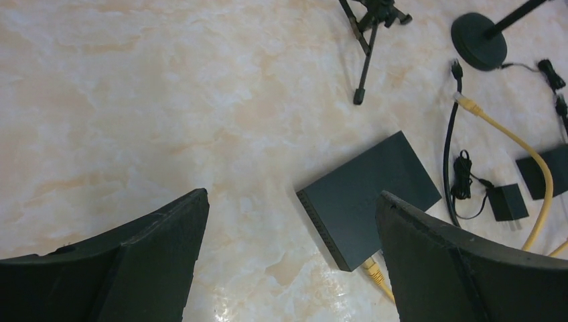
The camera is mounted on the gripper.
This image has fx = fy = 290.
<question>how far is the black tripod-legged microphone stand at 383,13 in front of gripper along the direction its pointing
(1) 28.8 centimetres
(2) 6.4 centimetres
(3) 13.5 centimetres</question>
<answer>1</answer>
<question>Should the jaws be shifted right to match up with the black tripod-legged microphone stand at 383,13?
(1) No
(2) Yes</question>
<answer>2</answer>
